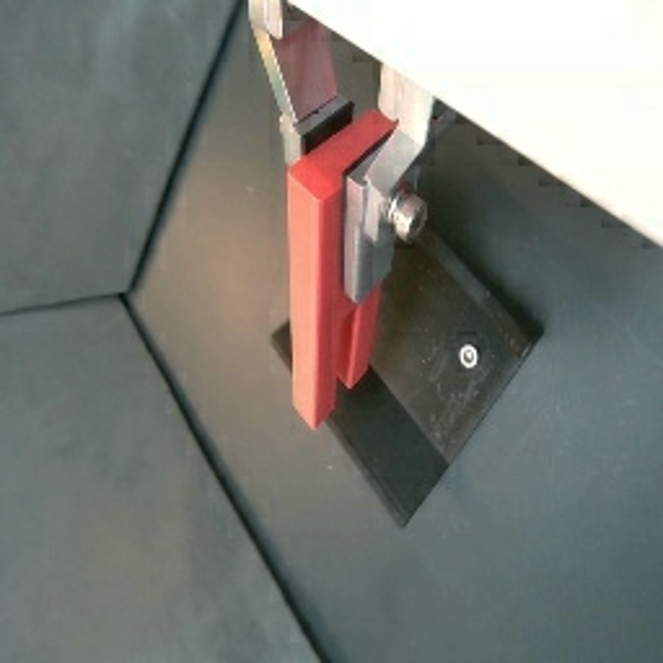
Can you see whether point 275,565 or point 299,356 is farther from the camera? point 275,565
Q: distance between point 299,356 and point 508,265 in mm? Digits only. 130
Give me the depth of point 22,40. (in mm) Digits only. 311
